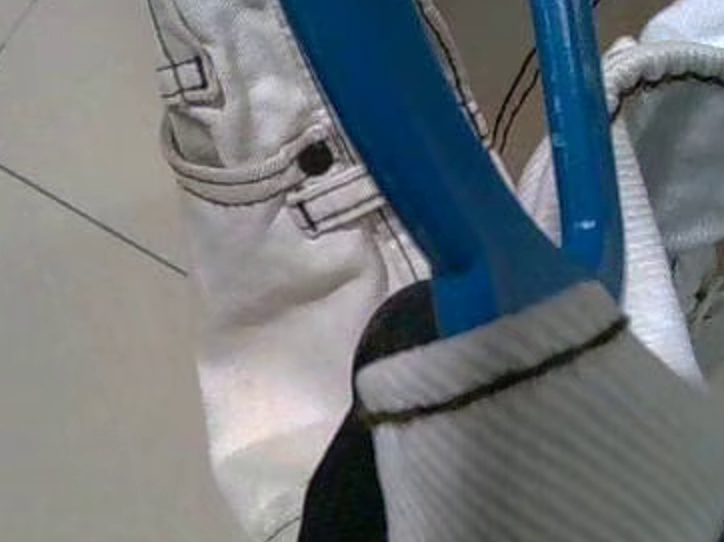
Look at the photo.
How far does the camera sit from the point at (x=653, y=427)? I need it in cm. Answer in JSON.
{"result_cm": 6.4}
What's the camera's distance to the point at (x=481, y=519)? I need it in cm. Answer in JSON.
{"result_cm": 6.3}
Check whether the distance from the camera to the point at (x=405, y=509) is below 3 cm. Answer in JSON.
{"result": false}
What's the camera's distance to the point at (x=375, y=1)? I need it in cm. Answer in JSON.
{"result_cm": 5.6}
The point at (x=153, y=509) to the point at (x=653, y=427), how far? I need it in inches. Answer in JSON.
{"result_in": 28.2}
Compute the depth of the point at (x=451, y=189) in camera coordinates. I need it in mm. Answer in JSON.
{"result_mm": 60}
